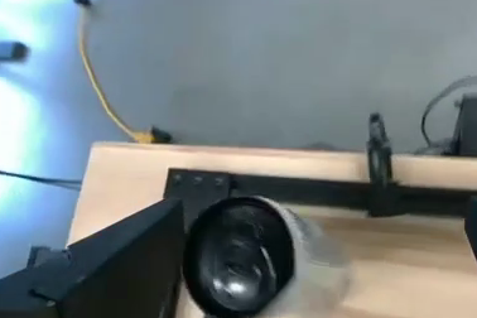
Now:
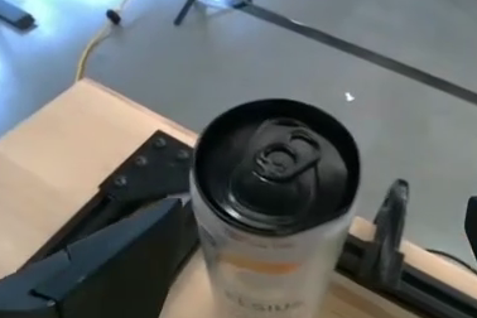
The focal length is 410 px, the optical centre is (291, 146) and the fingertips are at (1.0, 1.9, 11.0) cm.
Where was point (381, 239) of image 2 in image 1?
[376, 177]
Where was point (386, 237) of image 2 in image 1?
[379, 175]
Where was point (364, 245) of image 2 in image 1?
[364, 187]
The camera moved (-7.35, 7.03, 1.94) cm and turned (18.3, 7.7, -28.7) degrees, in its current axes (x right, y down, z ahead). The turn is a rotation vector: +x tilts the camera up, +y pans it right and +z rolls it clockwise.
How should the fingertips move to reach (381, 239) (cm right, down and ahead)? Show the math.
Same point in image 1: (376, 177)
Lens distortion: small
With the camera's turn undone = (376, 177) rotated by (-18.3, -7.7, 28.7) degrees = (266, 337)
Disparity in x = 266 - 381 = -115 px
Pixels from centre = 266 - 291 = -25 px
Depth = (focal length * move right - pixels from centre * move ahead) / disparity = (410 * (-7.35) - (-25) * 1.94) / (-115) = (-3013.5 - (-48.5)) / (-115) = -2965 / (-115) = 25.8 cm
Right of the camera = (x - centre x) * depth / focal length = (381 - 291) * 25.8 / 410 = 5.7 cm
Down from the camera = (y - centre y) * depth / focal length = (239 - 146) * 25.8 / 410 = 5.9 cm
From the fingertips = (right, down, depth) - fingertips = (5.7, 5.9, 25.8) - (1.0, 1.9, 11.0) = (4.7, 4.0, 14.8) cm
Would closing now pinch that exact spot? no
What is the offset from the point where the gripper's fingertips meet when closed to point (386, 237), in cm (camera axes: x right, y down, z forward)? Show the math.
Same point in image 1: (379, 175)
Lens distortion: small
With the camera's turn undone = (379, 175) rotated by (-18.3, -7.7, 28.7) degrees = (269, 336)
Disparity in x = 269 - 386 = -117 px
Pixels from centre = 269 - 291 = -22 px
Depth = (focal length * move right - pixels from centre * move ahead) / disparity = (410 * (-7.35) - (-22) * 1.94) / (-117) = (-3013.5 - (-42.68)) / (-117) = -2970.82 / (-117) = 25.4 cm
Right of the camera = (x - centre x) * depth / focal length = (386 - 291) * 25.4 / 410 = 5.9 cm
Down from the camera = (y - centre y) * depth / focal length = (237 - 146) * 25.4 / 410 = 5.6 cm
From the fingertips = (right, down, depth) - fingertips = (5.9, 5.6, 25.4) - (1.0, 1.9, 11.0) = (4.9, 3.7, 14.4) cm
Would closing now pinch that exact spot? no
